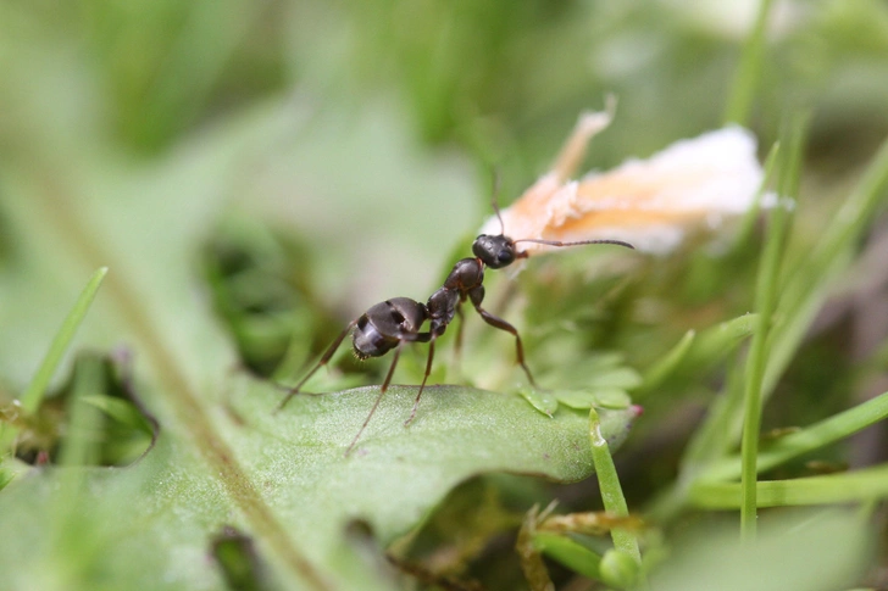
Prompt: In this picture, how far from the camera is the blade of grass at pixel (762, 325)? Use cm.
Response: 3.4 cm

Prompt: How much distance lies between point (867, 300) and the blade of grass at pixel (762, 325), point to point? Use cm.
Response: 1.7 cm

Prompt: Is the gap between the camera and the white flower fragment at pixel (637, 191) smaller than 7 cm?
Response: yes

